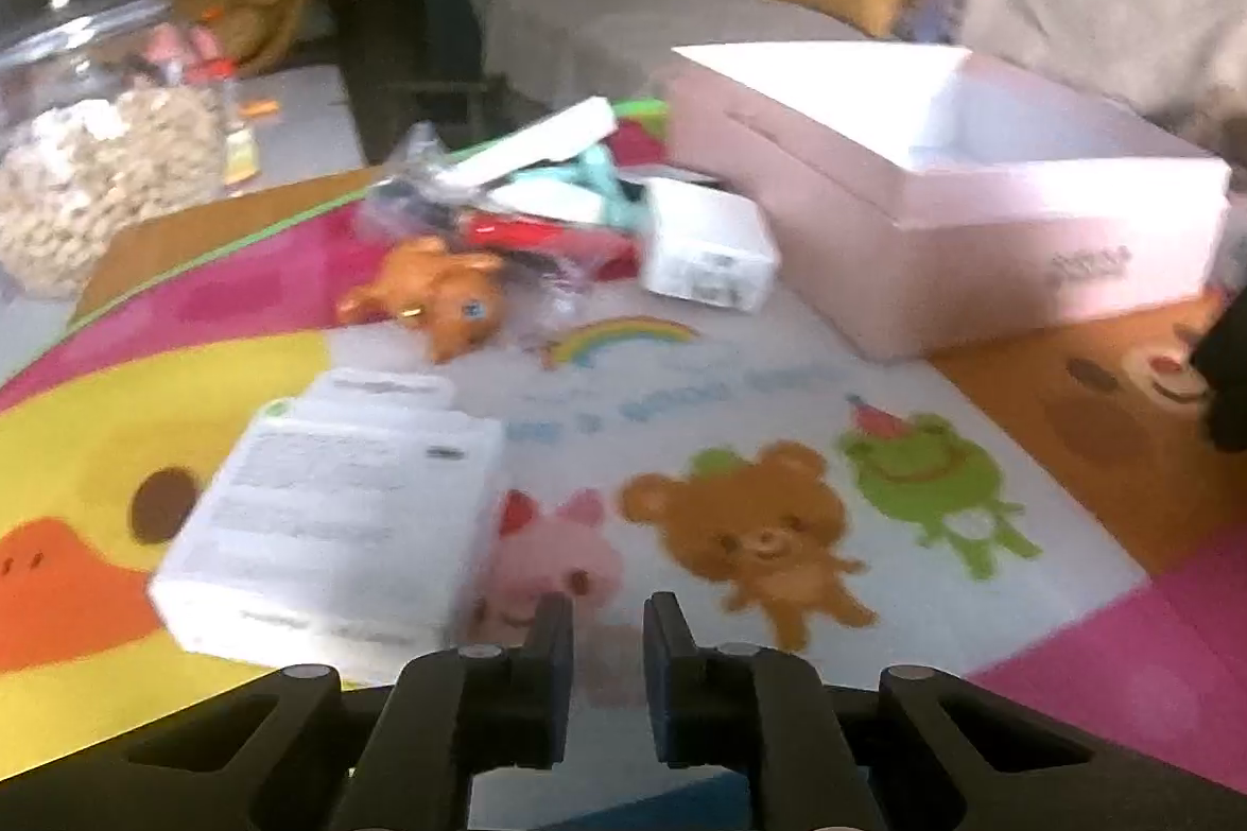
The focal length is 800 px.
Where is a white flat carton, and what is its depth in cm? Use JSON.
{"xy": [333, 517], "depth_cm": 16.8}
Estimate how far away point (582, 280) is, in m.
0.286
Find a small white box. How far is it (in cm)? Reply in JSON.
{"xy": [710, 246], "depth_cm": 27.0}
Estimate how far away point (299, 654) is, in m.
0.156
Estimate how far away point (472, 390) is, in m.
0.249
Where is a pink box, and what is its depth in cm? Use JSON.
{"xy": [975, 225], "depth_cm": 23.2}
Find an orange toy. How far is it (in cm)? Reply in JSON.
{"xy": [439, 289], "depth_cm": 25.4}
